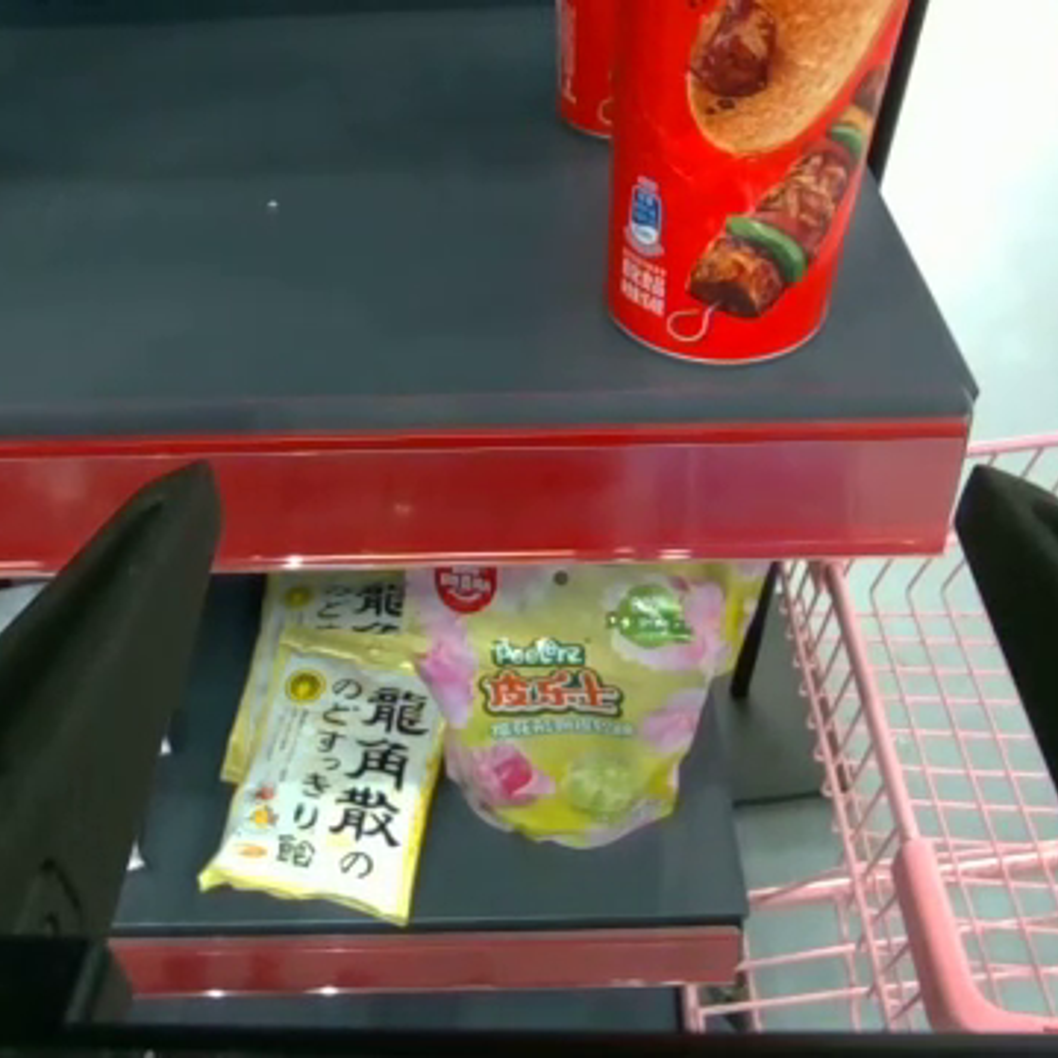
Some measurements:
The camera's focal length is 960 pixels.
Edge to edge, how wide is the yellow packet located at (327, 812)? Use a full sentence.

The yellow packet located at (327, 812) is approximately 4.8 inches in width.

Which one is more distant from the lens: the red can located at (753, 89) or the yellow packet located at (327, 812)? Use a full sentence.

When the red can located at (753, 89) and the yellow packet located at (327, 812) are compared by camera distance, the farther is the yellow packet.

